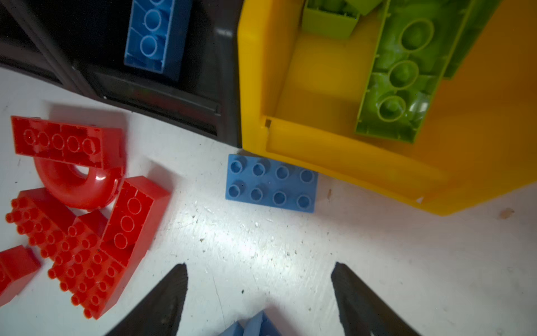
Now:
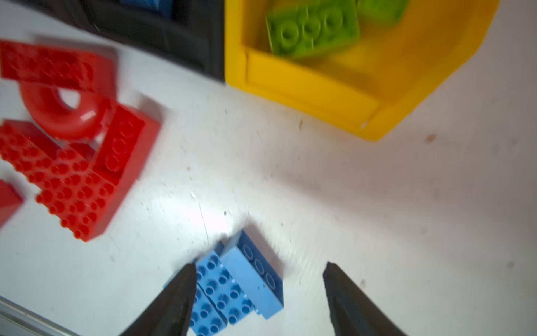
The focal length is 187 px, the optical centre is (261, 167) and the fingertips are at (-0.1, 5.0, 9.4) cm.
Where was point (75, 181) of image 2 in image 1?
[84, 258]
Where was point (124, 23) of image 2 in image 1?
[131, 93]
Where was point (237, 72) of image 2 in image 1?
[256, 141]
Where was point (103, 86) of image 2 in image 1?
[111, 158]
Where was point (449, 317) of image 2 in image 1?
out of view
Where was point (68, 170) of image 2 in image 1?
[78, 246]
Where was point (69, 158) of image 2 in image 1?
[79, 233]
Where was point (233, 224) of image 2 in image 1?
[252, 304]
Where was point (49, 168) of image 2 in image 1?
[60, 243]
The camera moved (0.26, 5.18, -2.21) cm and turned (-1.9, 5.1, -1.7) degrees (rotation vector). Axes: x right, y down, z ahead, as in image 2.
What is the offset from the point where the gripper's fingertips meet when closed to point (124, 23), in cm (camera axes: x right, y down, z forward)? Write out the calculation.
In image 1: (131, 93)
Lens distortion: small
Without the rotation = (131, 93) rotated by (1.9, -5.1, 1.7) degrees = (105, 76)
Shift in y = 76 - 23 = 53 px
Pixels from centre = 76 - 167 = -91 px
Depth = (focal length * move down - pixels from centre * move ahead) / shift = (187 * 5.18 - (-91) * (-2.21)) / 53 = (968.66 - 201.11) / 53 = 767.55 / 53 = 14.5 cm
Right of the camera: about -10.6 cm
Down from the camera: about -10.5 cm
Offset = (right, down, depth) - fingertips = (-10.6, -10.5, 14.5) - (-0.1, 5.0, 9.4) = (-10.5, -15.5, 5.1) cm
Between the fingers? no
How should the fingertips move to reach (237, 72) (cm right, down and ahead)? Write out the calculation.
In image 1: (256, 141)
Lens distortion: small
Without the rotation = (256, 141) rotated by (1.9, -5.1, 1.7) degrees = (240, 134)
Shift in y = 134 - 72 = 62 px
Pixels from centre = 134 - 167 = -33 px
Depth = (focal length * move down - pixels from centre * move ahead) / shift = (187 * 5.18 - (-33) * (-2.21)) / 62 = (968.66 - 72.93) / 62 = 895.73 / 62 = 14.4 cm
Right of the camera: about -1.8 cm
Down from the camera: about -6.9 cm
Offset = (right, down, depth) - fingertips = (-1.8, -6.9, 14.4) - (-0.1, 5.0, 9.4) = (-1.7, -11.9, 5.0) cm
Between the fingers? no
